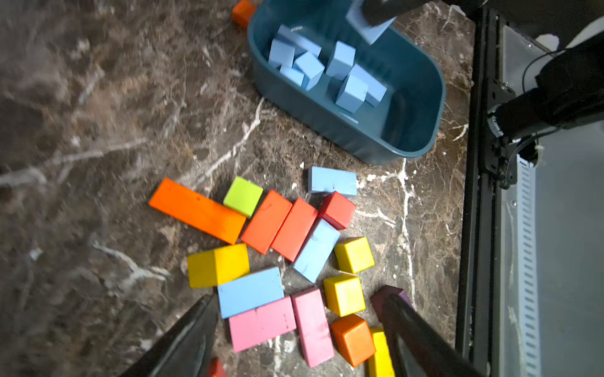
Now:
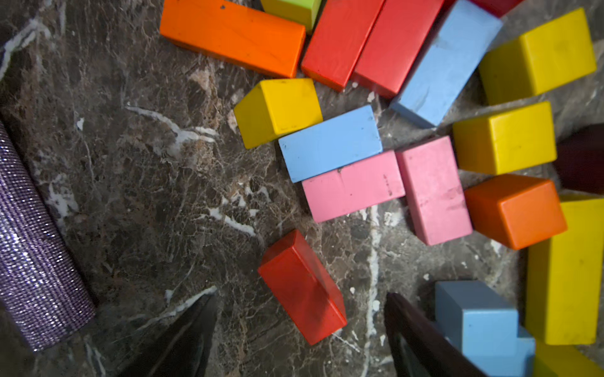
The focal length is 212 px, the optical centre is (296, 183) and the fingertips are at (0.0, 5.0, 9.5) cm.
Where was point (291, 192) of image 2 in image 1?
[219, 324]
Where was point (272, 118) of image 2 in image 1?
[218, 273]
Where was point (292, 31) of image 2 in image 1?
[238, 219]
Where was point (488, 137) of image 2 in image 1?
[335, 294]
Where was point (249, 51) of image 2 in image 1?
[209, 225]
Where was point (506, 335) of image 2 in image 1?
out of view
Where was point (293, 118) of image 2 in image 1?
[230, 272]
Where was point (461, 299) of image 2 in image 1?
out of view
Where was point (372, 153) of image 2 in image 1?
[277, 298]
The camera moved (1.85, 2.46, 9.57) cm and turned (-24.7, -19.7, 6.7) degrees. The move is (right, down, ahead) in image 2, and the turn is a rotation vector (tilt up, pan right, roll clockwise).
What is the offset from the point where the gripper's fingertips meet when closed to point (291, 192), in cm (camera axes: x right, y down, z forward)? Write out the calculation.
In image 1: (219, 324)
Lens distortion: small, but non-square pixels can throw off triangulation
Depth ~ 15.3 cm
Right of the camera = (x - centre x) * depth / focal length = (291 - 296) * 15.3 / 212 = -0.4 cm
Down from the camera = (y - centre y) * depth / focal length = (192 - 183) * 15.3 / 212 = 0.6 cm
Offset = (right, down, depth) - fingertips = (-0.4, 0.6, 15.3) - (0.0, 5.0, 9.5) = (-0.4, -4.4, 5.8) cm
Between the fingers? no
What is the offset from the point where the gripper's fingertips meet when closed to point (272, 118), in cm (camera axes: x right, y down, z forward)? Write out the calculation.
In image 1: (218, 273)
Lens distortion: small, but non-square pixels can throw off triangulation
Depth ~ 11.8 cm
Right of the camera ~ -1.3 cm
Down from the camera ~ -3.4 cm
Offset = (right, down, depth) - fingertips = (-1.3, -3.4, 11.8) - (0.0, 5.0, 9.5) = (-1.3, -8.4, 2.3) cm
Between the fingers? no
